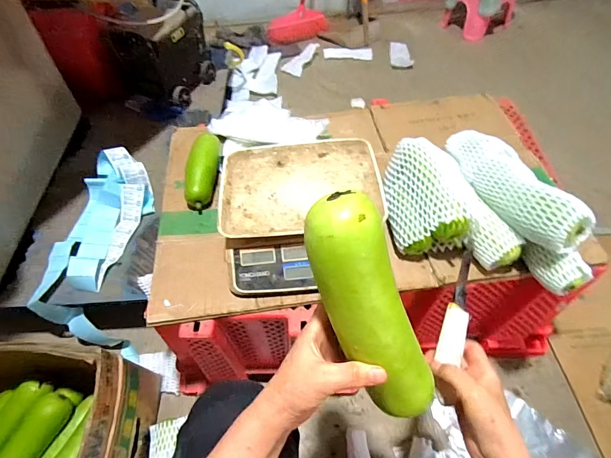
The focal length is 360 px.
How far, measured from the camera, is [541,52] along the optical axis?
141.9cm

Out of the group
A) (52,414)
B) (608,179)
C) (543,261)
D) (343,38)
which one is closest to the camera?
(543,261)

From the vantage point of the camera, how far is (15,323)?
32.56 inches

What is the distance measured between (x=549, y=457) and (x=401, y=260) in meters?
0.51

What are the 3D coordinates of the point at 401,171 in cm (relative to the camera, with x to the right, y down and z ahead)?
(17.2, -10.4, 64.0)

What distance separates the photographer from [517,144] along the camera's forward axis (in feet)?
2.52

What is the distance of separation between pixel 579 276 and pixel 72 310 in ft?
3.16

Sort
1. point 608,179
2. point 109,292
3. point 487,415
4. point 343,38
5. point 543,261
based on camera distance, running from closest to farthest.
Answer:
1. point 487,415
2. point 543,261
3. point 109,292
4. point 608,179
5. point 343,38

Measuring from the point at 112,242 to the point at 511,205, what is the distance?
32.87 inches

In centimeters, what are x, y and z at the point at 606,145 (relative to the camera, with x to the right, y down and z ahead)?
(94.2, -26.2, 112.1)

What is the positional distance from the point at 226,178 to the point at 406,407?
46.7 cm

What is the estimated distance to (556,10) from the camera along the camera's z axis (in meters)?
1.52

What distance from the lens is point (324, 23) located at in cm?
168.1

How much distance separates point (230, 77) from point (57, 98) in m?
0.64

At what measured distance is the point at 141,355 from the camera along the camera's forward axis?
81.3 cm

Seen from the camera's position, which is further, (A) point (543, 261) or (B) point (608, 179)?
(B) point (608, 179)

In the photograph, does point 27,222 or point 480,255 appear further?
point 27,222

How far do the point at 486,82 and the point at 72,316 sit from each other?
1555 millimetres

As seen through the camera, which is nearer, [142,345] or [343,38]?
[142,345]

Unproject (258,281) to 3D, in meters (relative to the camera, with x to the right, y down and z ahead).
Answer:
(-0.077, 0.086, 0.583)

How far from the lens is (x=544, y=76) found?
1.33 meters

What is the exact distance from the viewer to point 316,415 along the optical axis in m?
0.74

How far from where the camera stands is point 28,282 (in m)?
0.79
